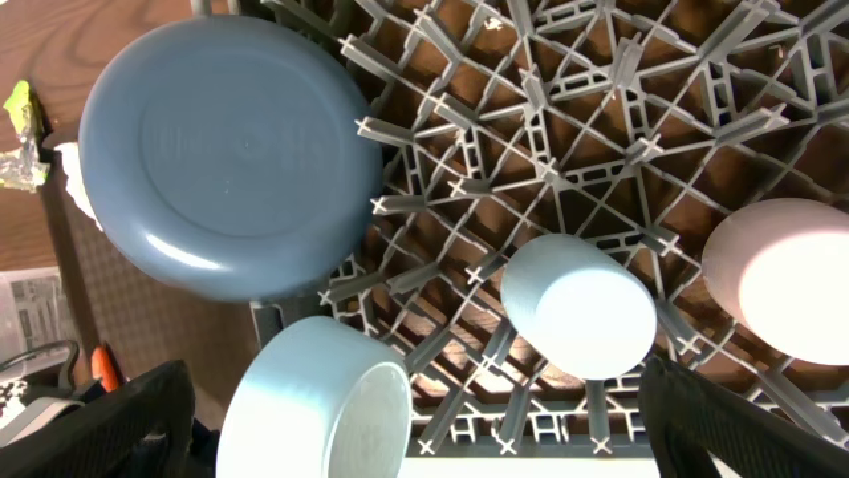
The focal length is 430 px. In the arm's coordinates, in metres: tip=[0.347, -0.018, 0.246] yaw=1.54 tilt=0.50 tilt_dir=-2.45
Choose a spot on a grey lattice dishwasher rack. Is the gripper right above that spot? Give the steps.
Grey lattice dishwasher rack: pixel (487, 429)
Spot straight below the gripper: (516, 281)
Offset right in the picture ≈ -0.032 m
Offset up in the picture ≈ -0.138 m
Picture right, in the arm's axes = (cos(yaw), sin(yaw)) = (cos(1.54), sin(1.54)) = (0.031, 1.000)
Picture up, in the arm's axes = (-sin(yaw), cos(yaw)) = (-1.000, 0.031)
Move = offset right × picture right + offset up × picture up = -0.032 × (0.031, 1.000) + (-0.138) × (-1.000, 0.031) = (0.137, -0.036) m
Goal = tip + move = (0.347, -0.018) + (0.137, -0.036) = (0.484, -0.054) m
Length of the move = √(0.137² + (-0.036)²) = 0.142 m
Lined up (within 0.02 m)? 0.142 ≥ 0.02, so no
